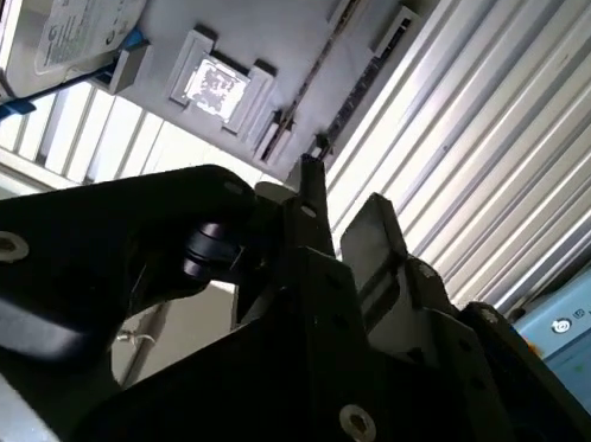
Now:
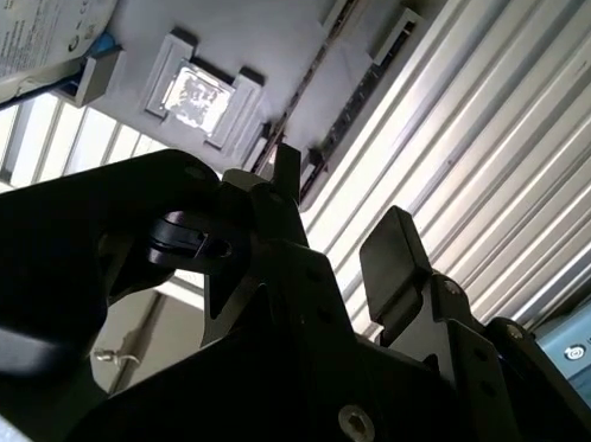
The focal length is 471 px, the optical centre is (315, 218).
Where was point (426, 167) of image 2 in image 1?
[423, 152]
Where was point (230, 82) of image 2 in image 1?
[246, 73]
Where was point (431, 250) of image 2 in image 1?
[428, 230]
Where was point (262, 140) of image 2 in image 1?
[274, 126]
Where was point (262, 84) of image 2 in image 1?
[274, 75]
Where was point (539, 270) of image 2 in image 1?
[529, 249]
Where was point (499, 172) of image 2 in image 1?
[490, 156]
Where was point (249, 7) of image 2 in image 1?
[264, 6]
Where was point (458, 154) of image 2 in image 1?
[453, 140]
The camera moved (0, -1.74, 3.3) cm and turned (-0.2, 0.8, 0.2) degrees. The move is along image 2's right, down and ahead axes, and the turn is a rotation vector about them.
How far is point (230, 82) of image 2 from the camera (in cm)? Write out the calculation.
Same point in image 1: (246, 73)
Lens distortion: small
Without the rotation = (246, 73) rotated by (0.2, -0.8, -0.2) degrees = (239, 71)
Disparity in y = 71 − 82 = -11 px
Pixels from centre = 71 − 218 = -147 px
Depth = (focal length × move down − pixels from centre × move ahead) ÷ disparity = (471 × (-1.74) − (-147) × 3.3) ÷ (-11) = (-819.54 − (-485.1)) ÷ (-11) = -334.44 ÷ (-11) = 30.4 cm
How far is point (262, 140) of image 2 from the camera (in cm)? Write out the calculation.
Same point in image 1: (274, 126)
Lens distortion: small
Without the rotation = (274, 126) rotated by (0.2, -0.8, -0.2) degrees = (267, 124)
Disparity in y = 124 − 140 = -16 px
Pixels from centre = 124 − 218 = -94 px
Depth = (focal length × move down − pixels from centre × move ahead) ÷ disparity = (471 × (-1.74) − (-94) × 3.3) ÷ (-16) = (-819.54 − (-310.2)) ÷ (-16) = -509.34 ÷ (-16) = 31.8 cm
